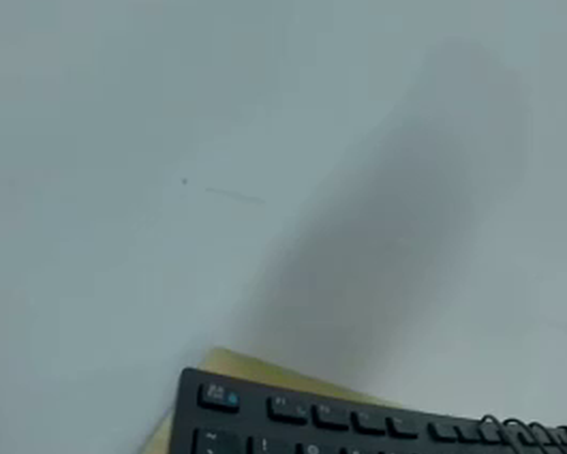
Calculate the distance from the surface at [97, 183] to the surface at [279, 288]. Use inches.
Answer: 12.2in.
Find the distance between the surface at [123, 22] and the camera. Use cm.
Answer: 42.5cm.
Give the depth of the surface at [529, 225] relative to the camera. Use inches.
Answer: 17.3in.
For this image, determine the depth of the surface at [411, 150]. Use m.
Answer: 0.445m.
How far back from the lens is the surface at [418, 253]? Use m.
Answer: 0.450m.
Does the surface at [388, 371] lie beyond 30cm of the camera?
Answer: Yes.
